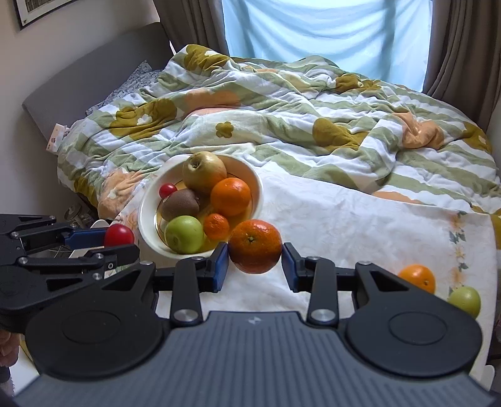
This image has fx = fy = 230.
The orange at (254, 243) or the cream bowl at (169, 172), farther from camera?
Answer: cream bowl
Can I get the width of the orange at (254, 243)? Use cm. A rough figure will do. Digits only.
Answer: 3
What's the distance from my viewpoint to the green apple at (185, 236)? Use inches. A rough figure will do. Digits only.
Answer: 11
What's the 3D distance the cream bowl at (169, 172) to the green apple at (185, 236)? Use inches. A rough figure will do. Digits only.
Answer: 6
